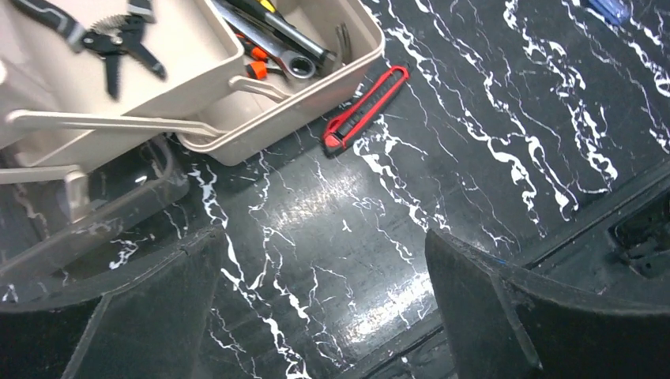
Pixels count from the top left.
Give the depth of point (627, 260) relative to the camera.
Around 40.2 centimeters.

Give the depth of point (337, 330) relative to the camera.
Around 37.1 centimeters.

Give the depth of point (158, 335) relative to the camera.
Around 9.2 centimeters.

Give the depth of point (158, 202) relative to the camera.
Around 35.0 centimeters.

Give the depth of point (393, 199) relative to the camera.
Around 40.5 centimeters.

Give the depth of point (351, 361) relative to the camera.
Around 36.4 centimeters.

